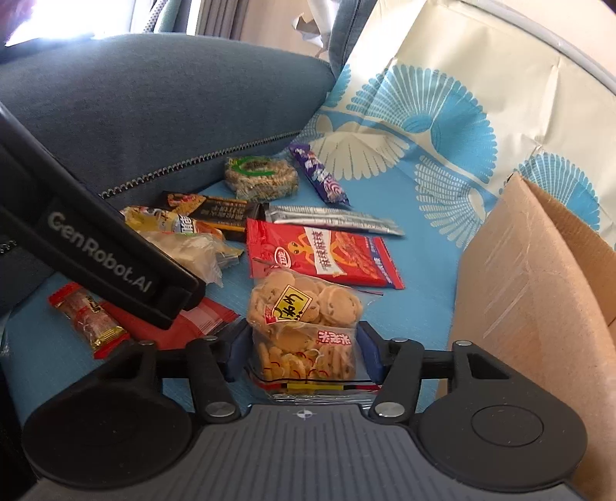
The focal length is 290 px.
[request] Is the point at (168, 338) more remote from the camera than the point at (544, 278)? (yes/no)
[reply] yes
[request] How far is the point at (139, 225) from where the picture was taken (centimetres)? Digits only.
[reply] 19
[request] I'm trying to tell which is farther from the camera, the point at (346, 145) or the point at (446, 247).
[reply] point at (346, 145)
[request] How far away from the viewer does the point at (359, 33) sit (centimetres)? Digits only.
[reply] 45
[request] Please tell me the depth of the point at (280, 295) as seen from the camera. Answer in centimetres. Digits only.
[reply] 13
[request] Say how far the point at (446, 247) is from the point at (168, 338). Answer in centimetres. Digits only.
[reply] 32
